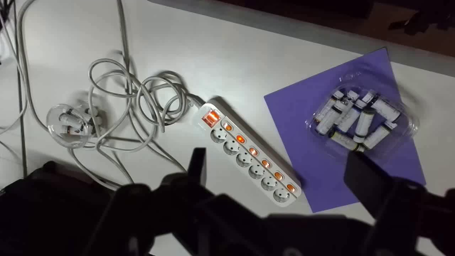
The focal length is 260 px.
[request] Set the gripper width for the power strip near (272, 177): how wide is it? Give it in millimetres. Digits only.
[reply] 82
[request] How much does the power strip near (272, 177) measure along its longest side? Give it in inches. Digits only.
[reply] 12.4
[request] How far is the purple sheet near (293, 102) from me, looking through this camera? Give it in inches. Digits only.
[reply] 23.2
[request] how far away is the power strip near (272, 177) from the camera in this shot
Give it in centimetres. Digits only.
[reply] 62.1
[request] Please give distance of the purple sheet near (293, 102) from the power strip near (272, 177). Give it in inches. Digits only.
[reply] 7.2
